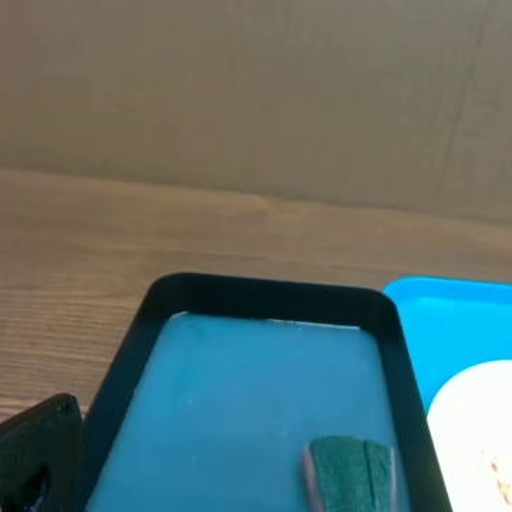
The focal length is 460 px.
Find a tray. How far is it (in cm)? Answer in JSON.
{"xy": [259, 367], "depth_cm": 33.4}
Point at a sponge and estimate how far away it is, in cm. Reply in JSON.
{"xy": [349, 462], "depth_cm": 24.6}
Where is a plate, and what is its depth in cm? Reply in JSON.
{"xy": [491, 396], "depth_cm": 31.4}
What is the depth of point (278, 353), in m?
0.347
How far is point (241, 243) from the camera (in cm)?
50.1
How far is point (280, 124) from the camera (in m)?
0.585
